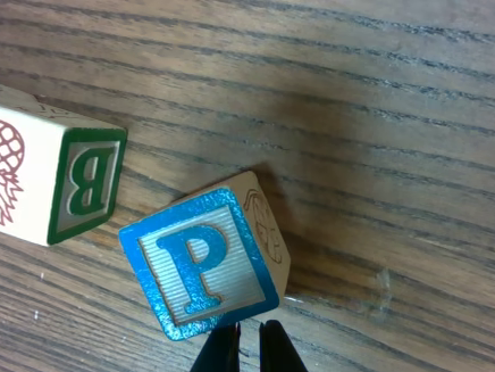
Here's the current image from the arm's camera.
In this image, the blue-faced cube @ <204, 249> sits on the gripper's left.
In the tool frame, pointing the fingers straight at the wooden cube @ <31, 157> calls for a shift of 0.05 metres to the left and 0.05 metres up.
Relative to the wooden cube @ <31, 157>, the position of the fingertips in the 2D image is lower.
